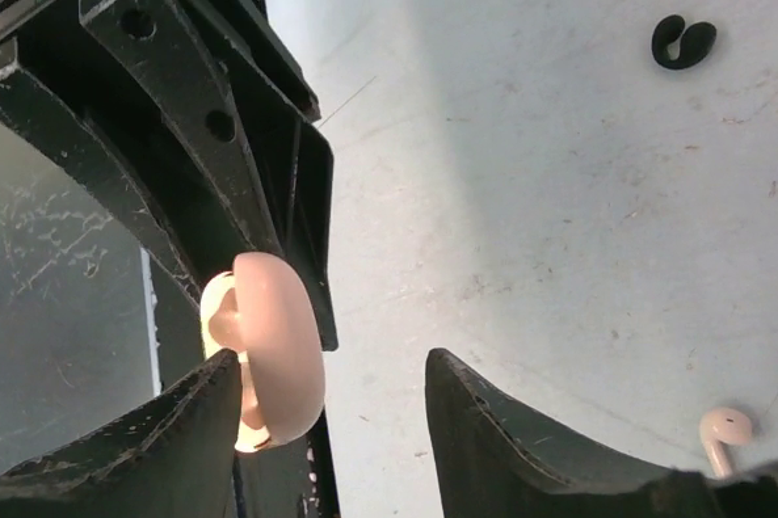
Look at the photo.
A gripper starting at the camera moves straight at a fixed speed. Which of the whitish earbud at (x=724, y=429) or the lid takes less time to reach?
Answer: the lid
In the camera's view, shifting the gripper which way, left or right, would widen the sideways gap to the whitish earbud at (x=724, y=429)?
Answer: left
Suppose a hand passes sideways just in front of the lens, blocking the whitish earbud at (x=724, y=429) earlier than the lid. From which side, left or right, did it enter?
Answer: right
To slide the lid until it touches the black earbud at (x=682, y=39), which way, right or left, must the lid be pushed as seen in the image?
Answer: right
